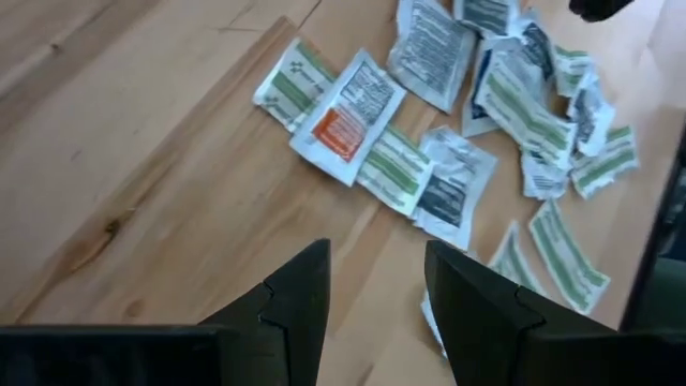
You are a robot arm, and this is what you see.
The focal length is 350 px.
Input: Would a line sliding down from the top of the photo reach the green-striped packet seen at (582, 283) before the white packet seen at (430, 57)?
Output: No
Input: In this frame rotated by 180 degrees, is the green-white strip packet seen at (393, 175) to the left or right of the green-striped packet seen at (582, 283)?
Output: Right
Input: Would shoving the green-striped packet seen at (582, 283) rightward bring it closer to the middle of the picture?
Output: No
